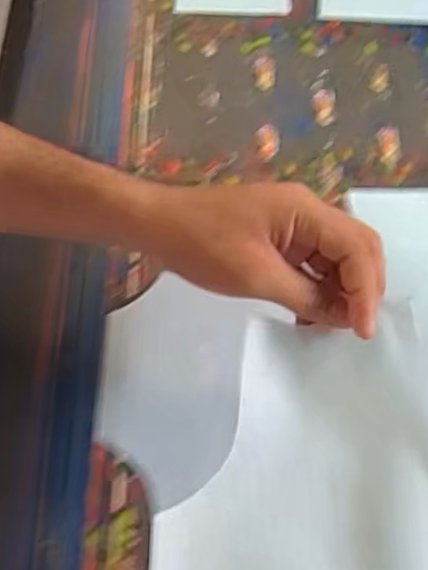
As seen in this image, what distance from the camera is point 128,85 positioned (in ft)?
1.822

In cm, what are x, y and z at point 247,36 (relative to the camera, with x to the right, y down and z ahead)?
(3.1, -23.2, 57.9)

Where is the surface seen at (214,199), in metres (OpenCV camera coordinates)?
(-0.001, -0.048, 0.355)

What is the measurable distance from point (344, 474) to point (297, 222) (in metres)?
0.129

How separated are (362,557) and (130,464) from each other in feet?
0.552

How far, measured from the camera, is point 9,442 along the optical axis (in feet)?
1.524

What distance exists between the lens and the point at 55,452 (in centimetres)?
46.2

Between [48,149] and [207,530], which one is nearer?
[207,530]

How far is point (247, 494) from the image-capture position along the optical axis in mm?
337

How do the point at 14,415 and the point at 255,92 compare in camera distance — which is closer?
the point at 14,415

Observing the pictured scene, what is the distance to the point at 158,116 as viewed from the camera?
21.35 inches

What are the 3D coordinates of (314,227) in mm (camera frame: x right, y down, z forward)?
(53, -33, 352)

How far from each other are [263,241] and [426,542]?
162 mm

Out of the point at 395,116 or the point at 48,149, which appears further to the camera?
the point at 395,116

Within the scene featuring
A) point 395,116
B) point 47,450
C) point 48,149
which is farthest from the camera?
point 395,116

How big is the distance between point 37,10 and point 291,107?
0.286 meters

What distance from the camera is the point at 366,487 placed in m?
0.344

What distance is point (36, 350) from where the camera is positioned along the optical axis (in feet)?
1.581

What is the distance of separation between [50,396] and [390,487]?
246 mm

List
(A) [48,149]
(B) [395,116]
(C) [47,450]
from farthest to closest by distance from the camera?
(B) [395,116]
(C) [47,450]
(A) [48,149]

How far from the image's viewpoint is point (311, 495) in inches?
13.42

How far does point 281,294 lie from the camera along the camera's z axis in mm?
351
